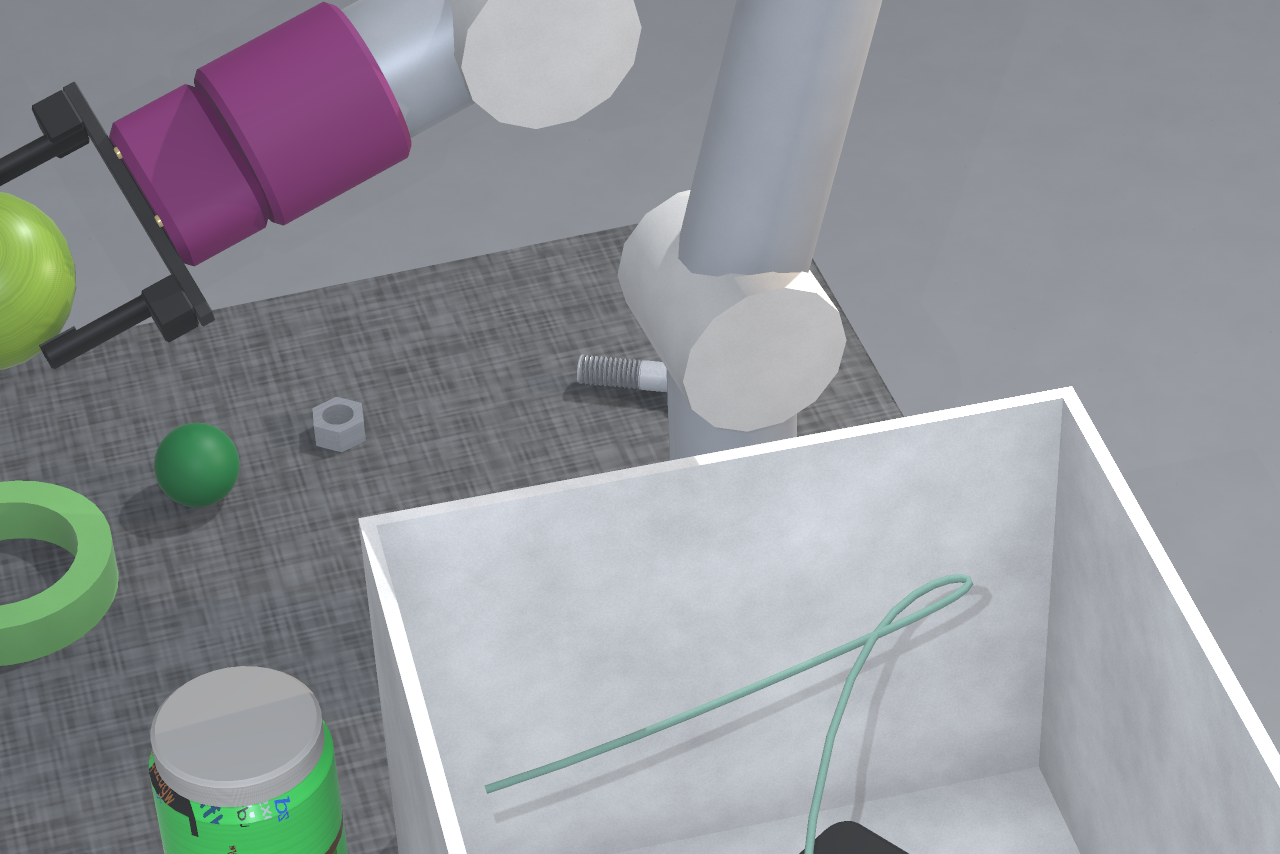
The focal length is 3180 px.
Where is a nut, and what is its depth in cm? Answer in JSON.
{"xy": [339, 424], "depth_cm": 163.9}
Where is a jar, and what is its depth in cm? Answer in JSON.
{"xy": [245, 767], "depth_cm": 128.4}
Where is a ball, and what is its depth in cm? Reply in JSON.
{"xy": [196, 465], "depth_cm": 158.4}
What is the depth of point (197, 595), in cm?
156.3
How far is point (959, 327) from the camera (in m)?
2.748
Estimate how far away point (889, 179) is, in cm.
292.0
